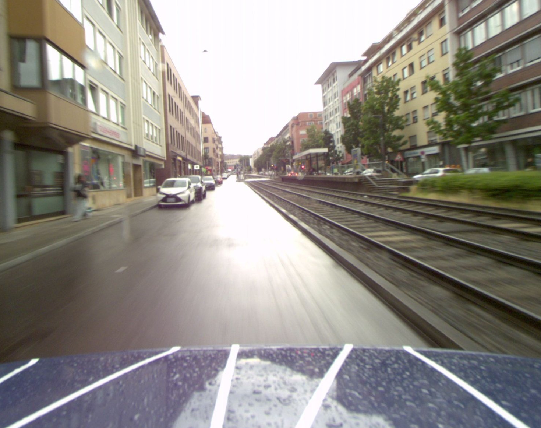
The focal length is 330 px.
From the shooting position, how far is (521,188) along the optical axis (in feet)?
36.0

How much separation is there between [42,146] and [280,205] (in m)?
10.5

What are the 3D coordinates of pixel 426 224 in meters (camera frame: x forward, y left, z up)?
(10.35, -4.42, -0.24)

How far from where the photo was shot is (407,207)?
14590 millimetres

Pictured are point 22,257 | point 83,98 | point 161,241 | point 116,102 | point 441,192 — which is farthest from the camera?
point 116,102

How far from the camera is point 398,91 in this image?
38.5 metres

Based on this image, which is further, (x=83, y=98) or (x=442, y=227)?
(x=83, y=98)

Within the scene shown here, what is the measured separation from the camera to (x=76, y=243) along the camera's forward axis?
813cm

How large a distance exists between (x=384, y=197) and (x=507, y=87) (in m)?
13.2

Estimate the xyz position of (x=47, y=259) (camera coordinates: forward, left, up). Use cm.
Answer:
(685, 483, -98)

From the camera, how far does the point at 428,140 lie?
36.7m

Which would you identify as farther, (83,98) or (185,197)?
(185,197)

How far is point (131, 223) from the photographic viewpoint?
11.7 meters

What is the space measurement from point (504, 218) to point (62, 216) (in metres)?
15.4

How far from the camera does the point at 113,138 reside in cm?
1609

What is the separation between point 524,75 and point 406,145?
17.1 m

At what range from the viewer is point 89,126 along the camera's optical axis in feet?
37.8

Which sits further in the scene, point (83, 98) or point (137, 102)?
point (137, 102)

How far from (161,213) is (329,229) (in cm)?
848

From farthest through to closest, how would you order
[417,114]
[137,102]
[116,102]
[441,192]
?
[417,114]
[137,102]
[116,102]
[441,192]

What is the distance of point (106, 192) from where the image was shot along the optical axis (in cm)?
1541

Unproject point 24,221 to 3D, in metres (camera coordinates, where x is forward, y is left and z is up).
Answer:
(9.62, 7.62, -0.26)

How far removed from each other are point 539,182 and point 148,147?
21.7m
